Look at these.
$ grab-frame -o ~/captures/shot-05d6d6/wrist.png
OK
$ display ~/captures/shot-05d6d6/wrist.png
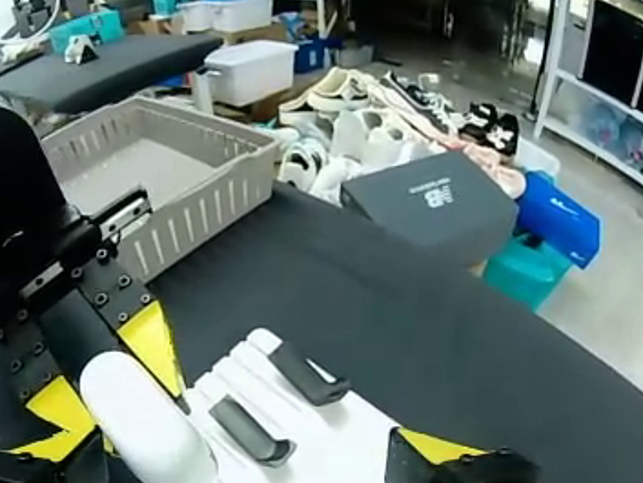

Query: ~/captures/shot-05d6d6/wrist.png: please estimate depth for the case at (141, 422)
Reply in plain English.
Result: About 9.1 centimeters.
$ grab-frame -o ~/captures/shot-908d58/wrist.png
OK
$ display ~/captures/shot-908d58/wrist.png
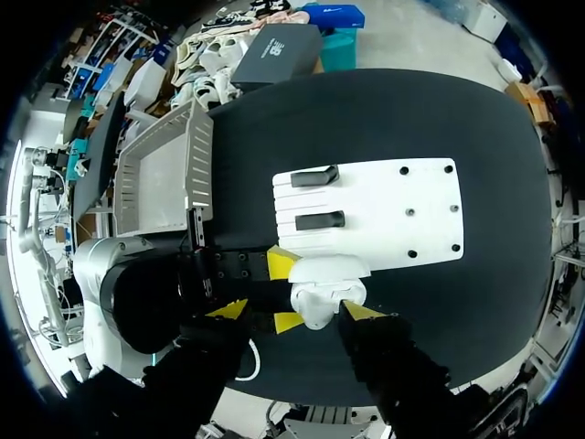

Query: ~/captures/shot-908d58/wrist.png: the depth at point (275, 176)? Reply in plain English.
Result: The camera is 29.5 centimeters from point (275, 176).
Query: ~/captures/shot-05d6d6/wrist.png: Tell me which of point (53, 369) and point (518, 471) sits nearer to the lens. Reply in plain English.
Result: Point (518, 471) is nearer the lens.
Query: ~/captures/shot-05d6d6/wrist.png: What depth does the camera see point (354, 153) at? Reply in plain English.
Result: Around 93.3 centimeters.
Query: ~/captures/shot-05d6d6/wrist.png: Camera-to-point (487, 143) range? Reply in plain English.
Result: Roughly 107.2 centimeters from the viewpoint.
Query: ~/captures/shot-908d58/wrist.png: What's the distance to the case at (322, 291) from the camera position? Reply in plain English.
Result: The camera is 11.3 centimeters from the case at (322, 291).
